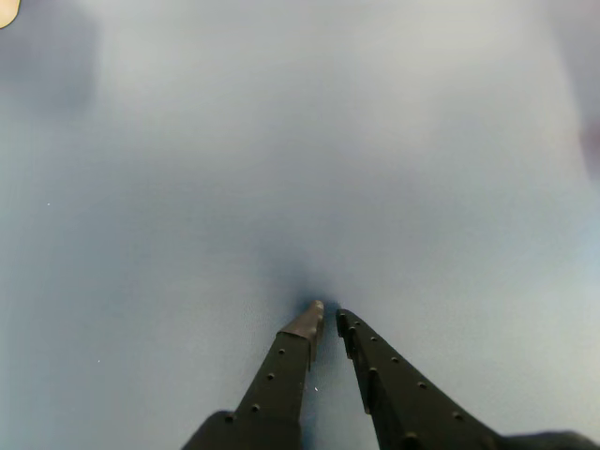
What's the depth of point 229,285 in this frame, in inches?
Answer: 4.9 inches
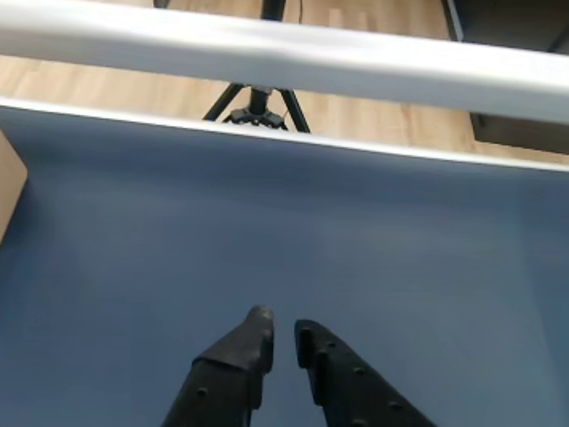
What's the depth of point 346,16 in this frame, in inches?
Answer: 57.1 inches
